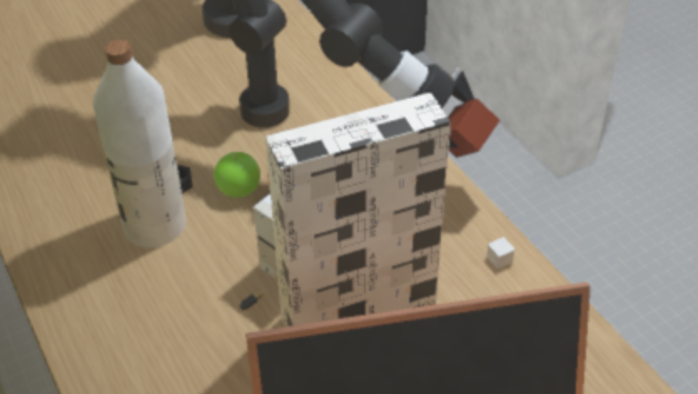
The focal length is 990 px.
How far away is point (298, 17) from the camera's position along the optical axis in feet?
5.66

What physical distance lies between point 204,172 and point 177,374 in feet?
1.14

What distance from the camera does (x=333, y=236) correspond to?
1117mm

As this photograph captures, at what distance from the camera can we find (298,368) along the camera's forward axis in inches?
39.79

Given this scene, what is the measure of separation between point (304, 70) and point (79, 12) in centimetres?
44.4

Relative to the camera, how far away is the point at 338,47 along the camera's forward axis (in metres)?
1.26

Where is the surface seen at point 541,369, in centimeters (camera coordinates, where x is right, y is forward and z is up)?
(20.5, 106.8, -18.3)

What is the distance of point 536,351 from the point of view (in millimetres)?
1054

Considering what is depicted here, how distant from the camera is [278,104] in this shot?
1.51 meters

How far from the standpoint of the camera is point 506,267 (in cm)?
132.6

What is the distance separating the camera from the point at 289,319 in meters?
1.21

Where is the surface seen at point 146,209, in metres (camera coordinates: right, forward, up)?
(-0.267, 1.301, -0.016)

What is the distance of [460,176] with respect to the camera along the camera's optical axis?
144.7 centimetres

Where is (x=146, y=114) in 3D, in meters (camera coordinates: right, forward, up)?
(-0.247, 1.194, 0.101)
